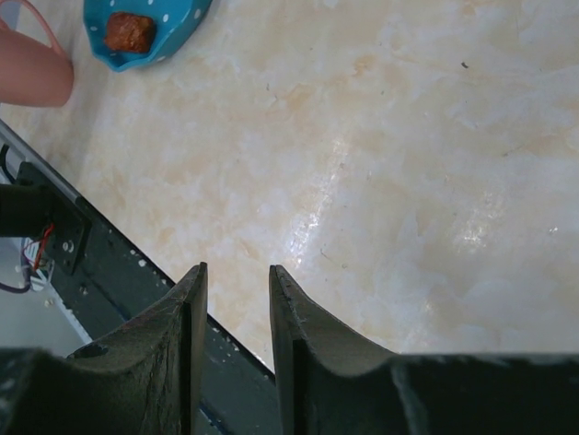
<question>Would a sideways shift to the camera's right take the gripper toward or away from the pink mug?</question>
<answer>away from</answer>
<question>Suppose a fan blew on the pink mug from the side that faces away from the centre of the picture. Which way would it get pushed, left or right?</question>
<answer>right</answer>
